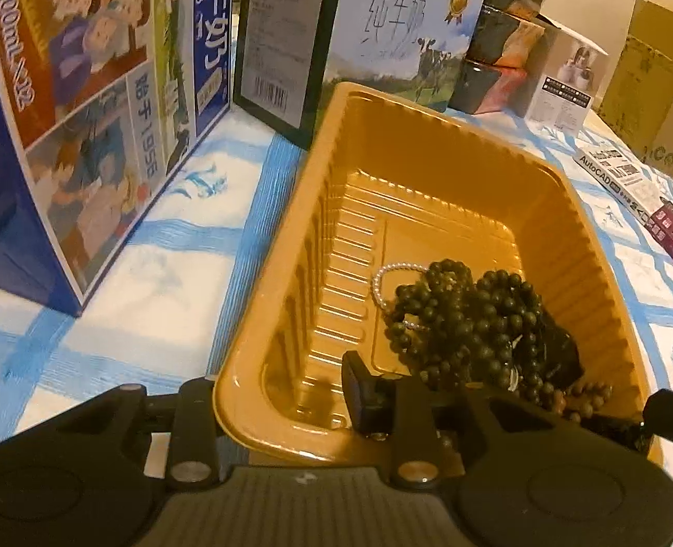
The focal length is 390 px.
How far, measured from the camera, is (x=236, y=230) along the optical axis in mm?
255

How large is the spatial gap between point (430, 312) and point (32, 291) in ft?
0.753

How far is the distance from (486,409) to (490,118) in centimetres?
56.0

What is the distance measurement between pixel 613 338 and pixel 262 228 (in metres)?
0.237

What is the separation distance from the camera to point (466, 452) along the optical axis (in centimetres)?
7.6

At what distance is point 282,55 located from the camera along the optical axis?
0.990 feet

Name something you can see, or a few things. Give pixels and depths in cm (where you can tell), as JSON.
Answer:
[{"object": "orange plastic tray", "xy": [418, 112], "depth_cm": 27.1}, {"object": "thin pearl bracelet", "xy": [386, 275]}]

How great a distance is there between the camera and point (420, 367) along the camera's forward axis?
0.637 feet

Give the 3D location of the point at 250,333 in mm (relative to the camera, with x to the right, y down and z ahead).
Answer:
(-27, 19, 120)

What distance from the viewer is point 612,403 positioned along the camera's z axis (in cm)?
16.3

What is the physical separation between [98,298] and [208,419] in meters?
0.165

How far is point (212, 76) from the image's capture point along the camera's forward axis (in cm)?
30.2

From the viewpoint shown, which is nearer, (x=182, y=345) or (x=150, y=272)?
(x=182, y=345)

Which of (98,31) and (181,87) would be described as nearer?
(98,31)

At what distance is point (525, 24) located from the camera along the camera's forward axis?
0.423 m

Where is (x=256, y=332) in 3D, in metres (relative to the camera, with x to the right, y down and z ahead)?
(-0.026, 0.019, 0.121)

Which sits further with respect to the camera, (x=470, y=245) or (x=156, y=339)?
(x=470, y=245)

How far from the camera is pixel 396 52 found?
333 millimetres
